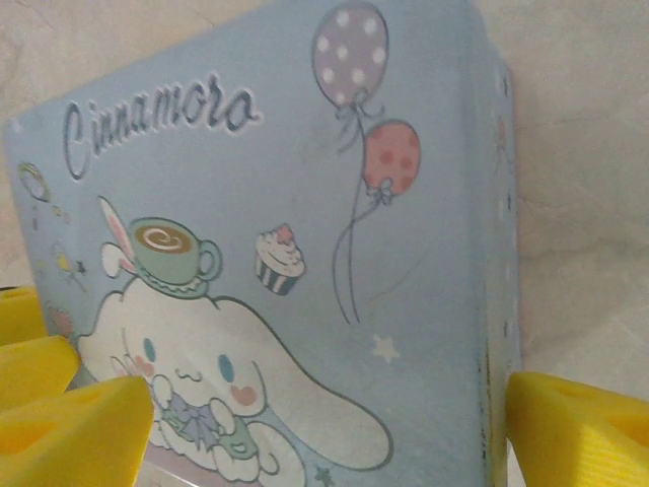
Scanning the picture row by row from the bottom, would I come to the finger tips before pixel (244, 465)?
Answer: No.
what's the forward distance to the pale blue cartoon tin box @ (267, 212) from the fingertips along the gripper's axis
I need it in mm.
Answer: 15mm.
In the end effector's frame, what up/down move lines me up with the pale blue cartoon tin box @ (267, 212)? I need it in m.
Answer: Up by 0.040m.
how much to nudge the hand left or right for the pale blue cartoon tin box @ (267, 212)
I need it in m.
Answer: Left by 0.013m.
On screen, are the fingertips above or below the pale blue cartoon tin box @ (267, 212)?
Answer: Below.
